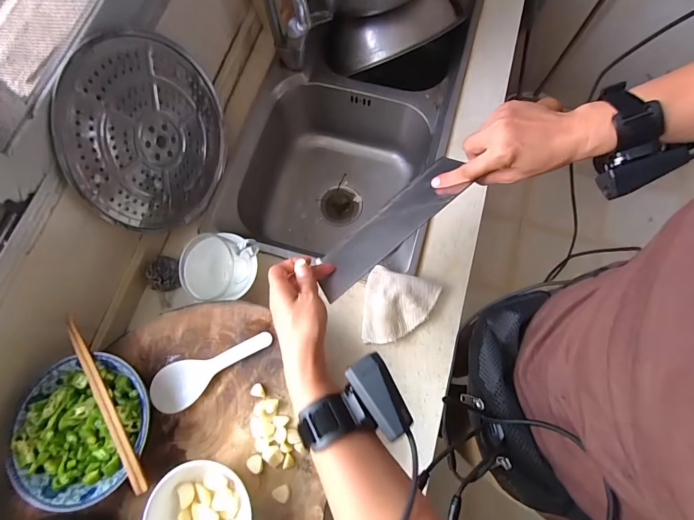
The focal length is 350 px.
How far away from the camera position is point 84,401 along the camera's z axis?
446 mm

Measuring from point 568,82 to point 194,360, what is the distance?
1.620 metres

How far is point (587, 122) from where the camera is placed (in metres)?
0.335

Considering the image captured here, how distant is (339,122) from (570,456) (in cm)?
79.1

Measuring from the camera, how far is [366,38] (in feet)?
2.387

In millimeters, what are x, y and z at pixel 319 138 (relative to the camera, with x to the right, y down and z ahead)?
(-69, -310, 890)

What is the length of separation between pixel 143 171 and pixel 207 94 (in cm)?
18.3

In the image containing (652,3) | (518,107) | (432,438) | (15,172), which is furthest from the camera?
(652,3)

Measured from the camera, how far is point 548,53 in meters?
1.277

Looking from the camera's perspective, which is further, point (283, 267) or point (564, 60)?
point (564, 60)

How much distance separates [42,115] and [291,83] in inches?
18.51

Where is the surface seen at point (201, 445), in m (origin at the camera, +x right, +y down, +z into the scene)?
(-0.194, 0.248, 0.467)

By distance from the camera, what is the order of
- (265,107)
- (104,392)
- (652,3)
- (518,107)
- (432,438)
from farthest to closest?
(652,3), (265,107), (432,438), (104,392), (518,107)

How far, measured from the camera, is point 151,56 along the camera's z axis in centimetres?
50.1

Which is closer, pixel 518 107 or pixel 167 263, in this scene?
pixel 518 107

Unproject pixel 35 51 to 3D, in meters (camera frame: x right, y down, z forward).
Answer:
(-0.499, -0.335, 0.560)

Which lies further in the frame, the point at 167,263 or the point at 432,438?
the point at 167,263

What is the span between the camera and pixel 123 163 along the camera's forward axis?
49.6 cm

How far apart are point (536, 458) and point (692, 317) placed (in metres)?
0.258

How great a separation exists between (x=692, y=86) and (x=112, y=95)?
0.638 meters

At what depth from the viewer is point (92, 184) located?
0.467 metres

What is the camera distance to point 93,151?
45.7cm

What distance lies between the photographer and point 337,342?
0.589 meters
